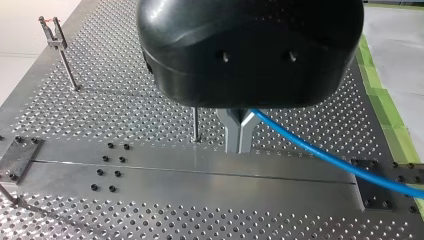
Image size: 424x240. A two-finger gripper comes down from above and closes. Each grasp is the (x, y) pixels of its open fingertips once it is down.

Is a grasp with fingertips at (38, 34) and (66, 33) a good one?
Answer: Yes

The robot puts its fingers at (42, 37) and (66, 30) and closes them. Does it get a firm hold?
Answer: Yes

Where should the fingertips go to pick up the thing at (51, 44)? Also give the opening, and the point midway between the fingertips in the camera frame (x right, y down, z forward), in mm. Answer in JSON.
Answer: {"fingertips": [[31, 35], [74, 30]], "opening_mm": 77, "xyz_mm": [-305, -178, 577]}

